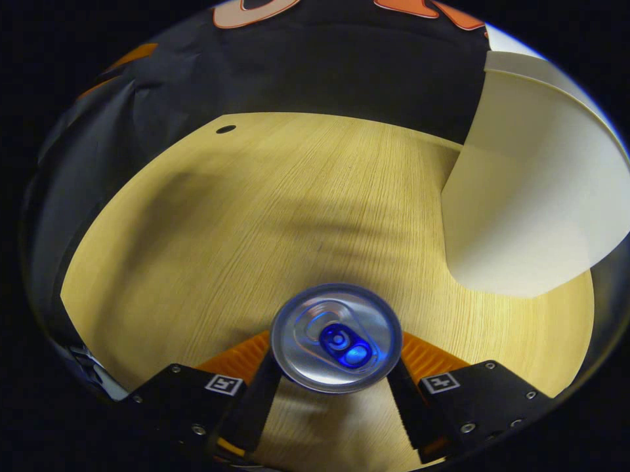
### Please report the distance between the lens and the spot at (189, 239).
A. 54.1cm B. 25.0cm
B.

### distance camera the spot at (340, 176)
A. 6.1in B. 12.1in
B.

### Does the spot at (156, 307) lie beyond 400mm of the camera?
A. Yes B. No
B.

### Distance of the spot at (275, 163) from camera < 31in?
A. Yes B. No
A.

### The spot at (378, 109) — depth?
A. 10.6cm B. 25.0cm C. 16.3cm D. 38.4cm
D.

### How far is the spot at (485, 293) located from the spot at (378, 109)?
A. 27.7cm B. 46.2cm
B.

